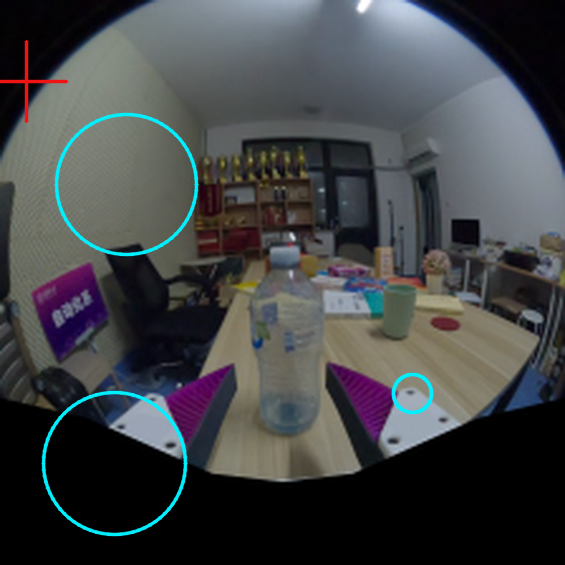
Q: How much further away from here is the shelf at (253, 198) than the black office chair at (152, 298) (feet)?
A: The shelf at (253, 198) sits deeper in the scene than the black office chair at (152, 298), by 6.8 feet.
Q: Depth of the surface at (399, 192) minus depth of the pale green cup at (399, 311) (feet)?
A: The surface at (399, 192) sits deeper in the scene than the pale green cup at (399, 311), by 10.2 feet.
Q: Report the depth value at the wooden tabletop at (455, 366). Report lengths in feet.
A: The depth at the wooden tabletop at (455, 366) is 0.9 feet.
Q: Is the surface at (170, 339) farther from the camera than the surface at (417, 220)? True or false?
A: False
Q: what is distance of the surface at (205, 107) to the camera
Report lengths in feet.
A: In this image, the depth of the surface at (205, 107) is roughly 7.7 feet.
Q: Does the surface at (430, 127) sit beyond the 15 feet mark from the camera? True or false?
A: False
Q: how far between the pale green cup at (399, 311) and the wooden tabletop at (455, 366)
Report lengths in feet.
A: The vector from the pale green cup at (399, 311) to the wooden tabletop at (455, 366) has a length of 0.6 feet.
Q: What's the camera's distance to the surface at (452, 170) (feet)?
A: The picture puts the surface at (452, 170) at a depth of 7.0 feet.
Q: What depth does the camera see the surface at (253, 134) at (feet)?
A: From where the picture was taken, the surface at (253, 134) is about 10.6 feet away.
